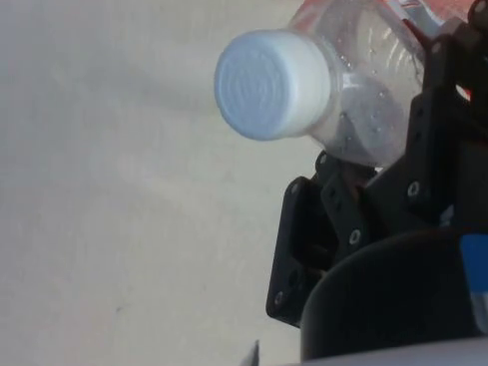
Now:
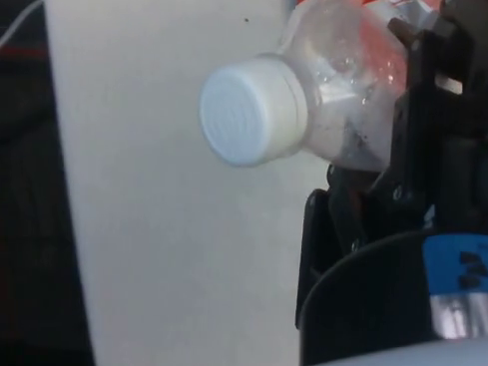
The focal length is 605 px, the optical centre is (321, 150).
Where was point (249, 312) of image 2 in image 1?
[60, 201]
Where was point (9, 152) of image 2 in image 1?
out of view
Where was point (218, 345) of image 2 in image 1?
[17, 238]
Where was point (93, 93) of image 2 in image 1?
out of view
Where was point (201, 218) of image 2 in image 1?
[4, 89]
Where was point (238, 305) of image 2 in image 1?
[46, 193]
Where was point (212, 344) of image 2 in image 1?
[9, 237]
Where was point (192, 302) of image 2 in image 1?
out of view
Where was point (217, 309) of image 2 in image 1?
[18, 198]
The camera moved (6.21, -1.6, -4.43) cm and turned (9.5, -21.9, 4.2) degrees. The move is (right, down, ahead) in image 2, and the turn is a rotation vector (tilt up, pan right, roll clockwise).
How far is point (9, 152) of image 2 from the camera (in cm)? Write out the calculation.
Match in image 1: out of view, so can't triangulate
Depth by eye ≈ 141.2 cm
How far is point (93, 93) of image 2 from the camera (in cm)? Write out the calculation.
Match in image 1: out of view, so can't triangulate
Depth by eye ≈ 51.9 cm
